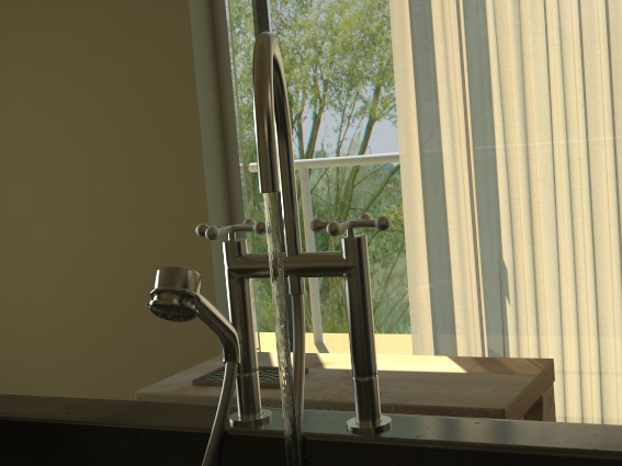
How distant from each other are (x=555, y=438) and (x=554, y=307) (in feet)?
7.33

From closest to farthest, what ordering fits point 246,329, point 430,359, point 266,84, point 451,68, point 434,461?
point 266,84 → point 434,461 → point 246,329 → point 430,359 → point 451,68

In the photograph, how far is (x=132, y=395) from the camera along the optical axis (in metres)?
4.11

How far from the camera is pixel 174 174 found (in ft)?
12.7

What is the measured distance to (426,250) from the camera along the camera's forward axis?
339 cm

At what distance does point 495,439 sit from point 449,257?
2.30 m

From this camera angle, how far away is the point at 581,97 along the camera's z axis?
10.1ft

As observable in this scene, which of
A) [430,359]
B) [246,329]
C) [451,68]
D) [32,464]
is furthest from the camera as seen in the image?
[451,68]

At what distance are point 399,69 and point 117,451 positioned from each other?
2303 millimetres

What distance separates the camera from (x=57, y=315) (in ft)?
13.9

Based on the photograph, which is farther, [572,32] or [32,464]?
[572,32]

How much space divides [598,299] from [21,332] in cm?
253

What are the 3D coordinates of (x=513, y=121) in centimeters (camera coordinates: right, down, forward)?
(67, -37, 318)

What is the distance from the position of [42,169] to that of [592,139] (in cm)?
233

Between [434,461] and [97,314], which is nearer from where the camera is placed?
[434,461]

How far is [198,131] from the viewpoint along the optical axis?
3804 mm

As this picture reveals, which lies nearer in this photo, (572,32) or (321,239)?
(572,32)

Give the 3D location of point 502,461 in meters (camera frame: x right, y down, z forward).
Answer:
(0.21, 0.24, 1.04)

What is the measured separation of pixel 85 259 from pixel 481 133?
1.82 metres

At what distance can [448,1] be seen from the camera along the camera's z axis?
323 centimetres

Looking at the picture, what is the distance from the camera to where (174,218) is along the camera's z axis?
3.91 m

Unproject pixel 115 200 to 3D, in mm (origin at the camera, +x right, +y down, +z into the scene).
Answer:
(-798, -136, 4029)

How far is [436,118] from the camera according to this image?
10.9 ft
